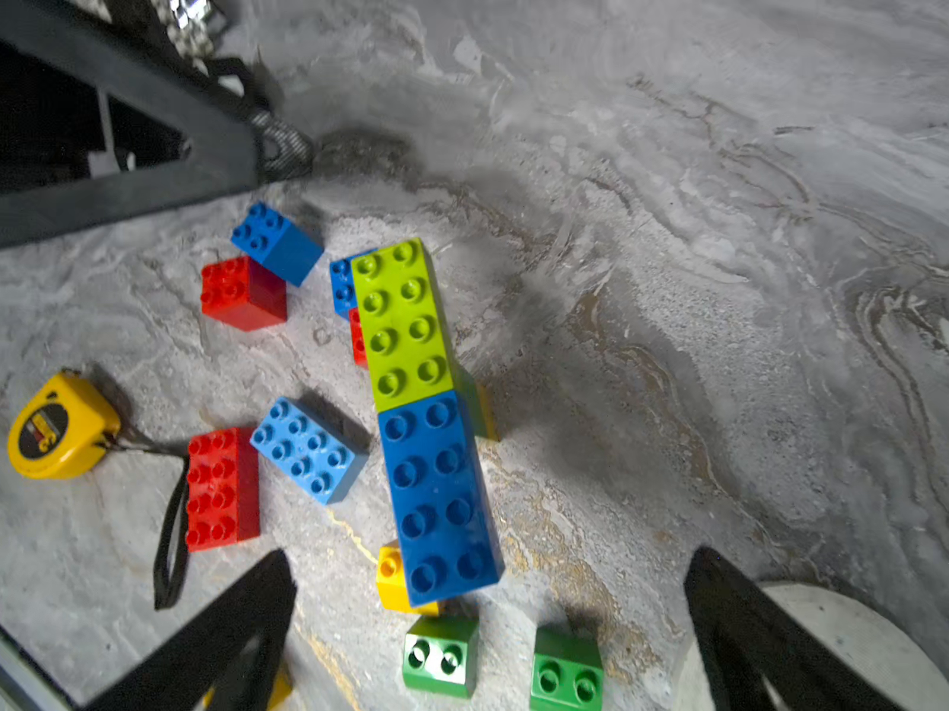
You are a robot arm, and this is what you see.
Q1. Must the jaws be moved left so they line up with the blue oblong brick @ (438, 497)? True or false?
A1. true

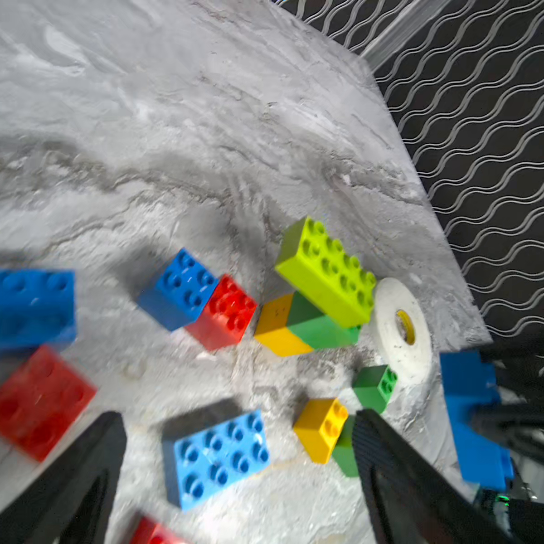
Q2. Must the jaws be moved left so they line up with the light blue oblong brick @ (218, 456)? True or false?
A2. true

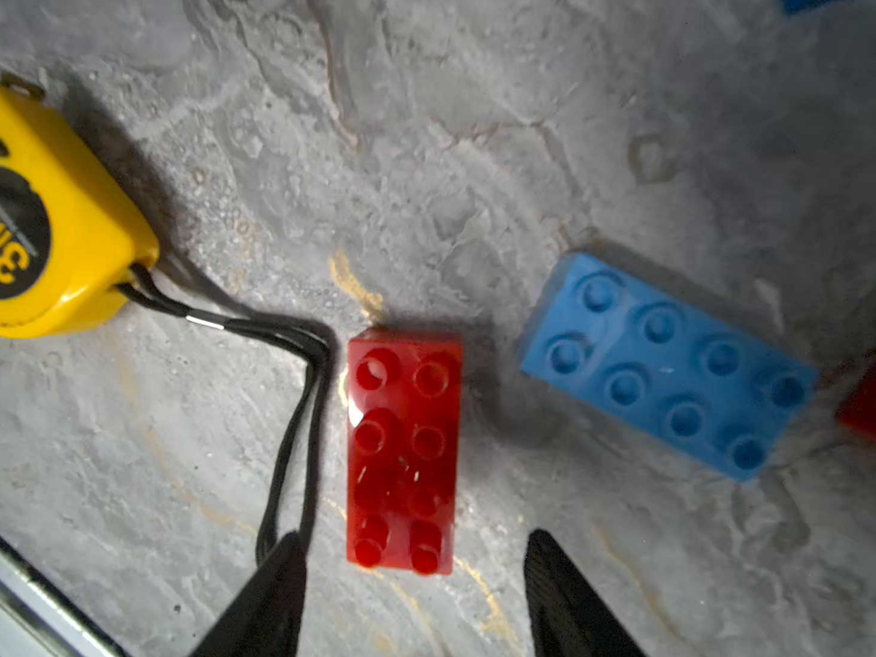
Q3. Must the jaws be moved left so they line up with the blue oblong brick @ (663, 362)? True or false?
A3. false

